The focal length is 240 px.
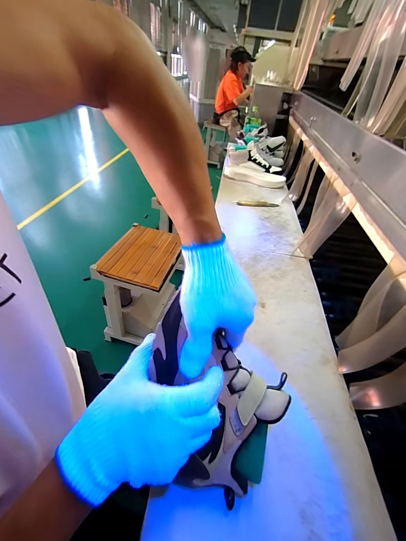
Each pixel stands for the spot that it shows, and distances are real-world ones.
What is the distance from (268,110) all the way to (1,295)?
69.91 inches

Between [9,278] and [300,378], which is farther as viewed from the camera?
[300,378]

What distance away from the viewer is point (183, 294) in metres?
0.272

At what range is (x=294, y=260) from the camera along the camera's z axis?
704 mm

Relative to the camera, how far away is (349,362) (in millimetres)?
447

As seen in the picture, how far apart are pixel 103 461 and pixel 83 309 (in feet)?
6.804

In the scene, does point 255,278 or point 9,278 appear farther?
point 255,278

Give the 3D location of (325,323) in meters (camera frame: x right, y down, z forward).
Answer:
(0.267, 0.115, 0.533)

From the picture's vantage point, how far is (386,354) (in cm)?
37.4

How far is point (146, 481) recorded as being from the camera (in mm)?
233

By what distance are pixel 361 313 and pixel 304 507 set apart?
0.974ft

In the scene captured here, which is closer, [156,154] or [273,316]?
[156,154]

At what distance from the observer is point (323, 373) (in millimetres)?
447

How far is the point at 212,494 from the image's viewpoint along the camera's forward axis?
30.6cm

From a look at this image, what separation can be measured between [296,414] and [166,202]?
374 mm

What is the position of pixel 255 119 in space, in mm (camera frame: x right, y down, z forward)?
(320, -919, 1494)

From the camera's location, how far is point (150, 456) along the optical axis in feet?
0.732

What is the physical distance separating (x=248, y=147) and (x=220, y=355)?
1095mm

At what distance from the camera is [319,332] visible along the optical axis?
1.680 feet

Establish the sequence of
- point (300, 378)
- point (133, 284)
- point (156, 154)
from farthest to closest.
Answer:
point (133, 284) → point (300, 378) → point (156, 154)

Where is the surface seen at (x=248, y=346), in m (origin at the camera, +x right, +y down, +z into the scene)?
(0.084, 0.139, 0.451)

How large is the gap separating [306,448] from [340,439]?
0.056 metres

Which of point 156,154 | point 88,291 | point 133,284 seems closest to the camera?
point 156,154
